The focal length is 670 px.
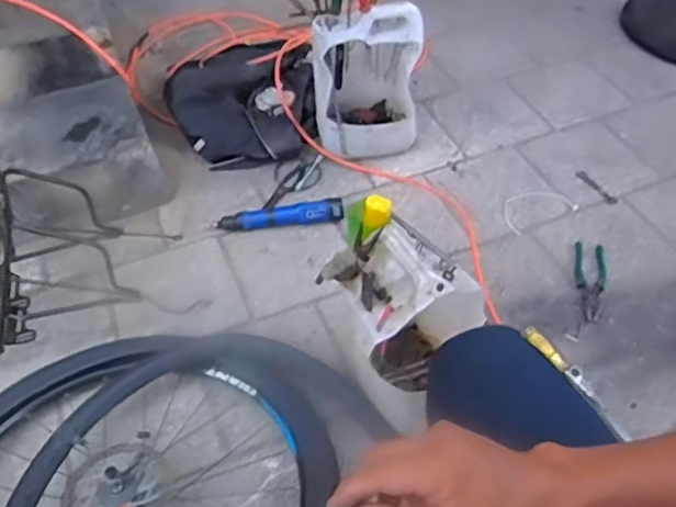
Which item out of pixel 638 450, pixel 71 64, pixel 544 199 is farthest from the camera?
pixel 544 199

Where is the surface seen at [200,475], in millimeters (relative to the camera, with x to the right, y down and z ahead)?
(-214, 346, 1037)

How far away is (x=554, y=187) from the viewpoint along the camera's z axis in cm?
169.6

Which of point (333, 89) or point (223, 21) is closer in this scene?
point (333, 89)

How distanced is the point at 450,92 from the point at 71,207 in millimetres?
1096

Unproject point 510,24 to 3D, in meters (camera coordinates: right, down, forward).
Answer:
(0.574, -0.760, 2.214)

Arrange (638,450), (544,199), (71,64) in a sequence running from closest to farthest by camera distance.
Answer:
1. (638,450)
2. (71,64)
3. (544,199)

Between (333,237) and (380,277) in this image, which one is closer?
(380,277)

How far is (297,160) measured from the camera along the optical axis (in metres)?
1.593

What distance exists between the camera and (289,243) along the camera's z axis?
56.39 inches

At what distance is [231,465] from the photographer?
3.502ft

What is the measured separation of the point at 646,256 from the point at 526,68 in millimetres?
783

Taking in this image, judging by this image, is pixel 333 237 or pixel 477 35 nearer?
pixel 333 237

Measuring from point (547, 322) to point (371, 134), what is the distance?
0.580 metres

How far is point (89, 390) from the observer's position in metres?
1.155

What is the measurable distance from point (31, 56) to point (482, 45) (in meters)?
1.340

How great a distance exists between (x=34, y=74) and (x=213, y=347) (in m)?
0.740

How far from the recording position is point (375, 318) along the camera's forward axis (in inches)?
39.46

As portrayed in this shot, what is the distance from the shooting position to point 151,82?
1828 millimetres

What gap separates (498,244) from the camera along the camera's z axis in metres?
1.526

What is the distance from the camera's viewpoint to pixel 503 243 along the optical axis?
1532mm

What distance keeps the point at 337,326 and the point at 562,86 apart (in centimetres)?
122.0

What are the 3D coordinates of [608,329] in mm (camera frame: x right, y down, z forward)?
(575, 162, 1416)
